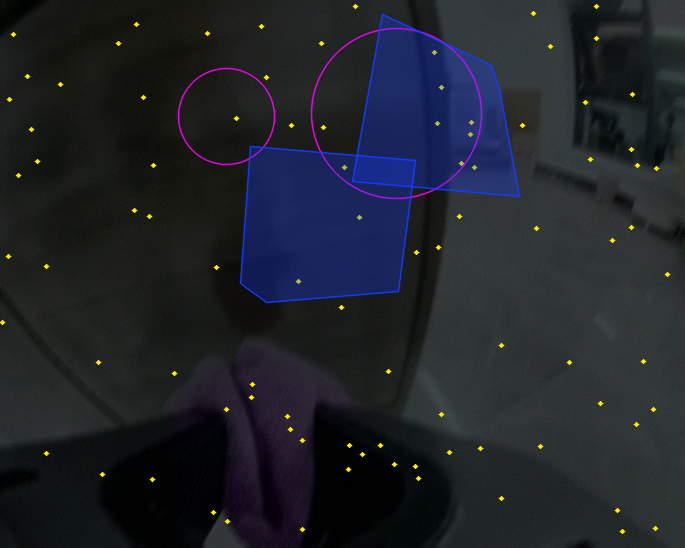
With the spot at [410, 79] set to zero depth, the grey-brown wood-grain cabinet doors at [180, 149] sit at -2.7 cm.
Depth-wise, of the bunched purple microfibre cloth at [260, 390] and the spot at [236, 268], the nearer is the bunched purple microfibre cloth at [260, 390].
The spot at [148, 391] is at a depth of 18.2 cm.
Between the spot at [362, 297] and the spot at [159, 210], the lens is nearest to the spot at [159, 210].
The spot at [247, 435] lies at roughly 7.5 cm from the camera.
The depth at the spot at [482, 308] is 80.0 cm.
